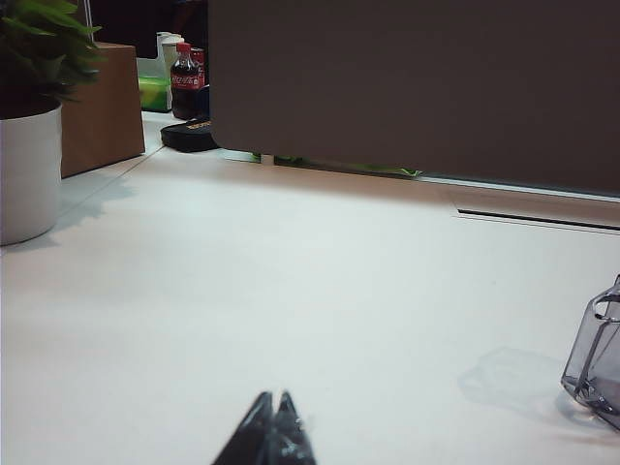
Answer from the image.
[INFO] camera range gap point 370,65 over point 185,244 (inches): 8.4
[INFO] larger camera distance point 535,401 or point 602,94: point 602,94
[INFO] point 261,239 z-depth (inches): 21.9
